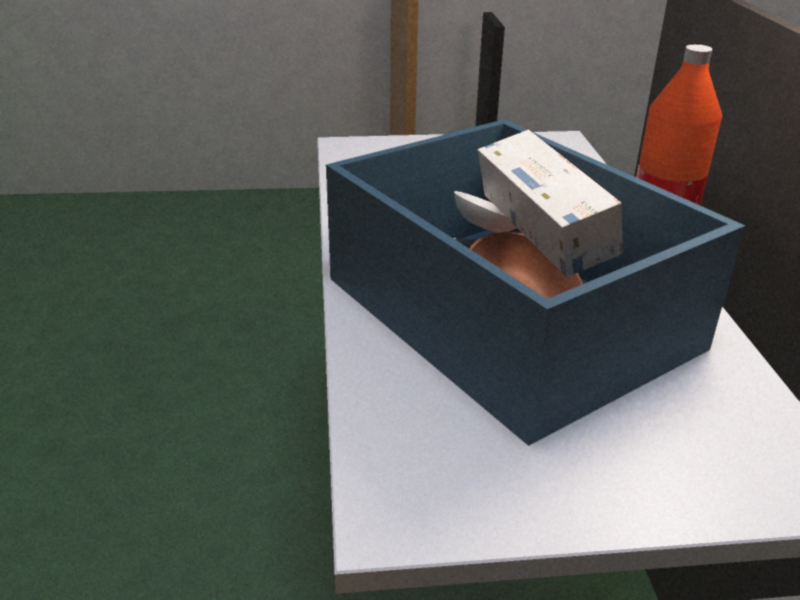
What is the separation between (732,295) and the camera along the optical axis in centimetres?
128.4

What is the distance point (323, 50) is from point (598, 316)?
97.79 inches

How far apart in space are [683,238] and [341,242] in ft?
1.384

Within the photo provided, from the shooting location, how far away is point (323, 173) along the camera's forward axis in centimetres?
139.2

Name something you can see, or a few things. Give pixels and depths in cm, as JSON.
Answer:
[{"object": "box", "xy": [552, 202], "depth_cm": 87.6}]

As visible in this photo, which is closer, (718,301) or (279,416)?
(718,301)

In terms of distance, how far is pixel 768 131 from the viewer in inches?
45.69

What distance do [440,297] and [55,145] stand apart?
2.736 metres

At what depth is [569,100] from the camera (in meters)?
3.201

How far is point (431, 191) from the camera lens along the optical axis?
3.637ft

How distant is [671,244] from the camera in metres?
0.947

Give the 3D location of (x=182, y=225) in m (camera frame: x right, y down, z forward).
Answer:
(-0.832, -0.285, 3.016)

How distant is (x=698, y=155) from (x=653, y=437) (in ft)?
1.237

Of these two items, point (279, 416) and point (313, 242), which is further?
point (313, 242)

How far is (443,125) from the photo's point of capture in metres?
3.215

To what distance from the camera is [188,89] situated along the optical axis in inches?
120.23

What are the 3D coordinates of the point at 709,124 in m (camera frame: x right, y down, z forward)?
(0.380, -0.215, 0.967)

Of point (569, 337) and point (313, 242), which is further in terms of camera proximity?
point (313, 242)
